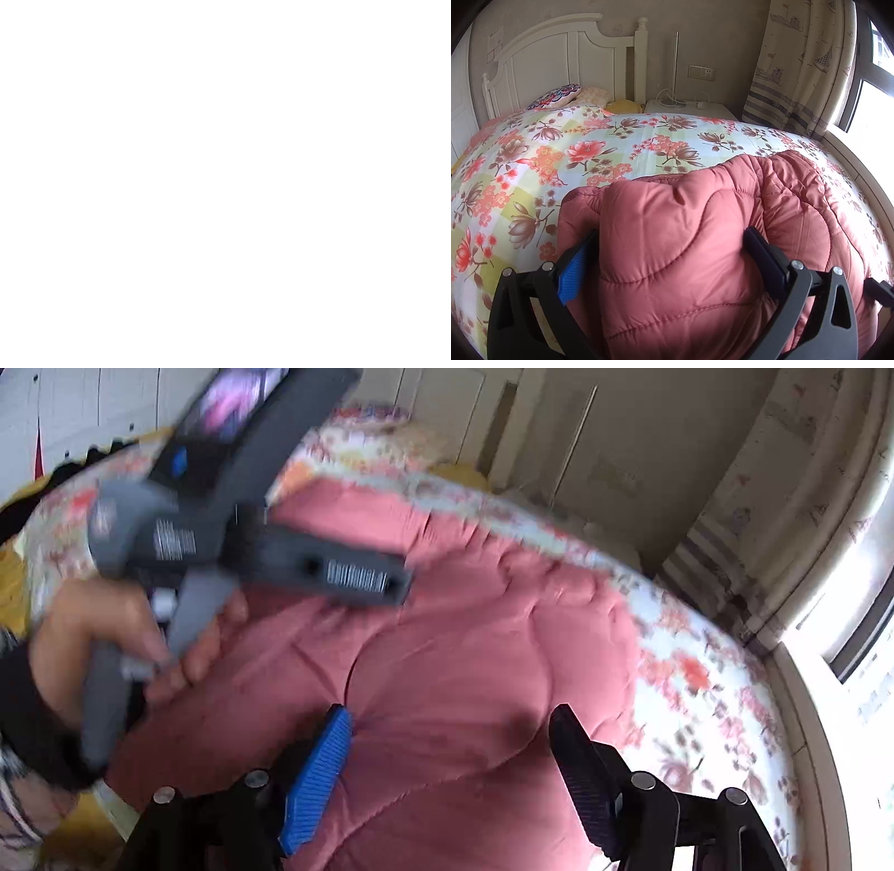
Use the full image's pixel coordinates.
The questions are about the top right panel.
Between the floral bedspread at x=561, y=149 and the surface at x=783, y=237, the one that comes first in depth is the surface at x=783, y=237.
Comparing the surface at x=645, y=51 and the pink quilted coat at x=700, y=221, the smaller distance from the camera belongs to the pink quilted coat at x=700, y=221.
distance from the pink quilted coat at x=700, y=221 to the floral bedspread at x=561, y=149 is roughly 297 millimetres
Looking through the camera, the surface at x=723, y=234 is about 85 millimetres away.
